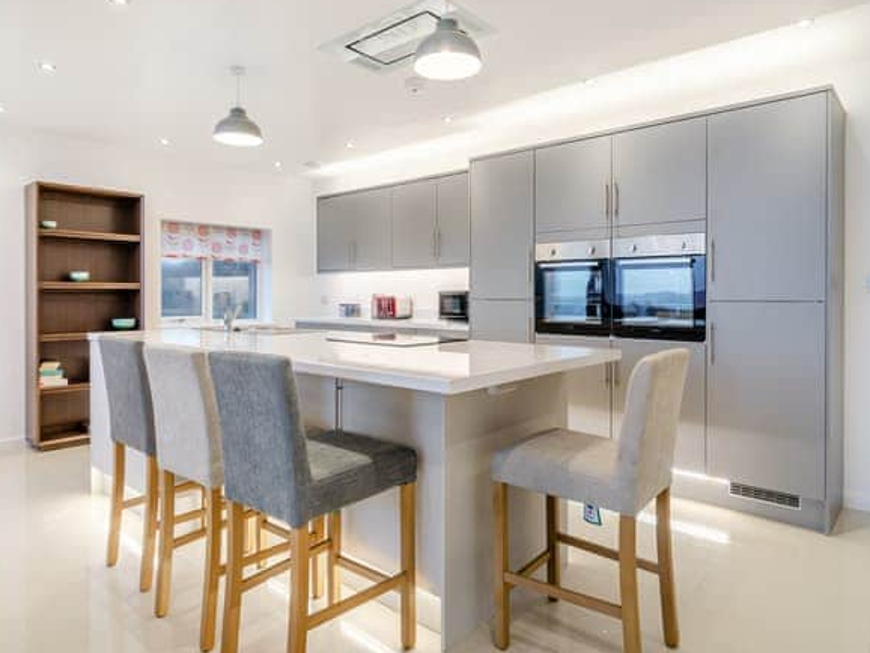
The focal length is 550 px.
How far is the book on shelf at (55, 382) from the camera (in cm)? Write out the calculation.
Endpoints: (39, 382), (68, 381)
True size ≈ 23.9 cm
Size in the image = √((68 - 39)² + (382 - 381)²) = 29 px
Depth = focal length × true size / size in the image = 550 × 23.9 / 29 = 453.3 cm
